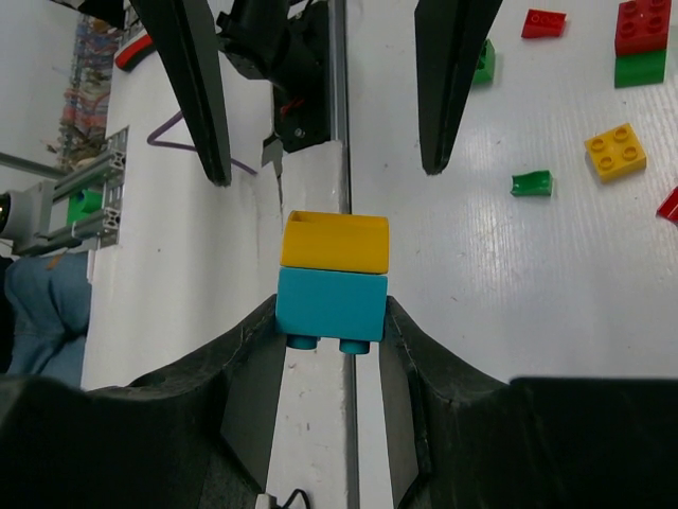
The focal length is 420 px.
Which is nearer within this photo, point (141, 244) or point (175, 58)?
point (175, 58)

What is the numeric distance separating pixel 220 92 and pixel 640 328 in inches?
12.62

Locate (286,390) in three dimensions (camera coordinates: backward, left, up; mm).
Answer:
(-470, 69, -156)

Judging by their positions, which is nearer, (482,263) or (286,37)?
(482,263)

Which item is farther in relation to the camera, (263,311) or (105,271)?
(105,271)

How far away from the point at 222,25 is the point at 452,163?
260mm

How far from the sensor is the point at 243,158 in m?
0.602

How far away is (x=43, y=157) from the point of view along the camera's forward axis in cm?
174.4

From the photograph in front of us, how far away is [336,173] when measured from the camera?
0.479 metres

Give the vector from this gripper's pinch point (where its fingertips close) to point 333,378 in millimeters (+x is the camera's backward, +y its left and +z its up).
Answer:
(-287, 9, -113)

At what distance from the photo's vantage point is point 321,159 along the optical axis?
0.495 meters

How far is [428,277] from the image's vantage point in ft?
1.311

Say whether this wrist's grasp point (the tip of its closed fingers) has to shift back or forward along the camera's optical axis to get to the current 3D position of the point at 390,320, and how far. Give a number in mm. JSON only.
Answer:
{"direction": "back", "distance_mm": 34}

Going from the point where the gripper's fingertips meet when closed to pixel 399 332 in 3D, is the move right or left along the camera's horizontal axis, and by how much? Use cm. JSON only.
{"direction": "right", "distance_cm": 1.9}

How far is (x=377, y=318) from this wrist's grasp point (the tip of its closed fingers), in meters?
0.033

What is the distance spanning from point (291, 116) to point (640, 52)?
1.203 ft

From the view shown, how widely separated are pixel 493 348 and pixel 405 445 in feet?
1.005

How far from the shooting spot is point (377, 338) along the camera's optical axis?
0.119 meters

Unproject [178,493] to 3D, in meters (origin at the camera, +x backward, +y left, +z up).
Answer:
(-0.062, 0.026, -0.037)

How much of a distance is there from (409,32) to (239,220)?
32.2cm

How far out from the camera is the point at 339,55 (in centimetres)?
51.0

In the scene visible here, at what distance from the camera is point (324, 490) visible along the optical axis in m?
0.419

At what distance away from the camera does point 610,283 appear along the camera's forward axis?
0.312 meters

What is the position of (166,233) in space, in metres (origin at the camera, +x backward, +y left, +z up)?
(-0.680, 0.296, 0.030)

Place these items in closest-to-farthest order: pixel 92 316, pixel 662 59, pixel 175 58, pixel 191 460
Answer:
pixel 191 460
pixel 175 58
pixel 662 59
pixel 92 316

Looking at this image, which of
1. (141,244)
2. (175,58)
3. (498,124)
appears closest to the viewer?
(175,58)

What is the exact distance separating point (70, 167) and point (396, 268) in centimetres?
188.1
